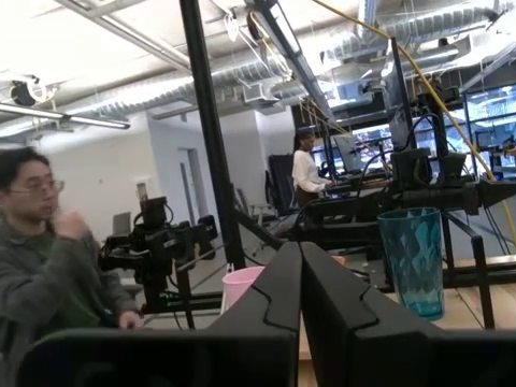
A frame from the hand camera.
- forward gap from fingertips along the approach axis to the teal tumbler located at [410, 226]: 34.9 centimeters
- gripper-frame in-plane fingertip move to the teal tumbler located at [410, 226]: 18.5 centimeters right, then 15.5 centimeters down
